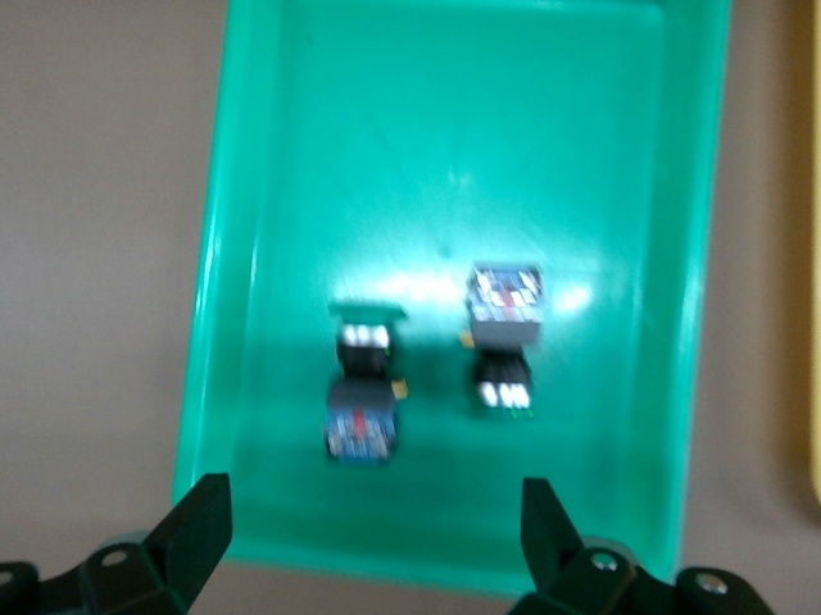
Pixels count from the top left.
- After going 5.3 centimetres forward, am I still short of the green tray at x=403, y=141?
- yes
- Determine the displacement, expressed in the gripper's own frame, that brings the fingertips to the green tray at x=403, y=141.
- right: 0.6 centimetres; up: 13.9 centimetres; forward: 12.7 centimetres
